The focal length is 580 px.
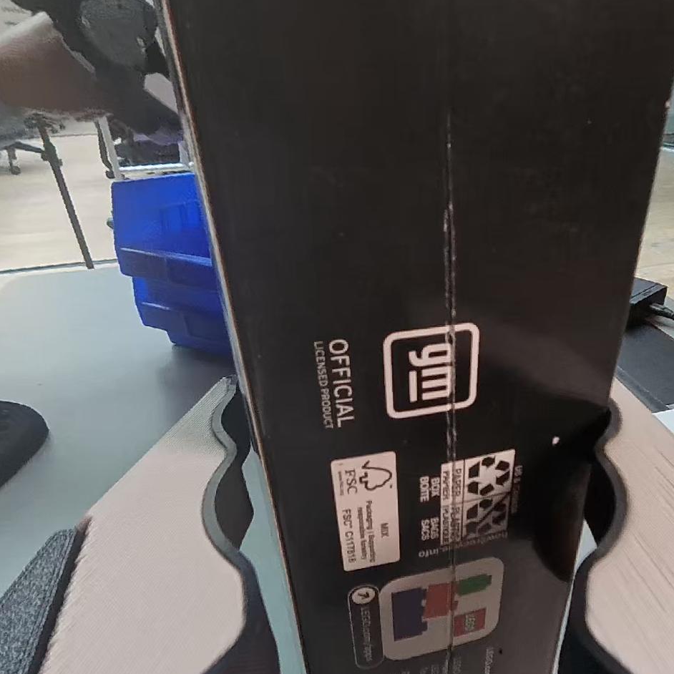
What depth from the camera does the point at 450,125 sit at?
82 millimetres

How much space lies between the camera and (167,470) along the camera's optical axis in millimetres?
102

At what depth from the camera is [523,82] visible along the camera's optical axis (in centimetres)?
8.0

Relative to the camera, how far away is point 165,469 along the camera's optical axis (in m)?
0.10

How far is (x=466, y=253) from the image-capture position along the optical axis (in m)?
0.09

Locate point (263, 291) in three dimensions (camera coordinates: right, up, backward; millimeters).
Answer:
(-10, 6, -88)

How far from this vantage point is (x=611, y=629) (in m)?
0.06

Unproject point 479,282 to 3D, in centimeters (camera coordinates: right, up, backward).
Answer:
(2.3, 0.8, -9.1)

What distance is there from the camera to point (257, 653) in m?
0.07

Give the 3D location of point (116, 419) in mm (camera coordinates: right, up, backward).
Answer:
(-177, -71, -500)

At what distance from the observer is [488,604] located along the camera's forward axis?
0.12 metres

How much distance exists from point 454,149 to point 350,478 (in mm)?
56

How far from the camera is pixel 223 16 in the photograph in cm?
7.5
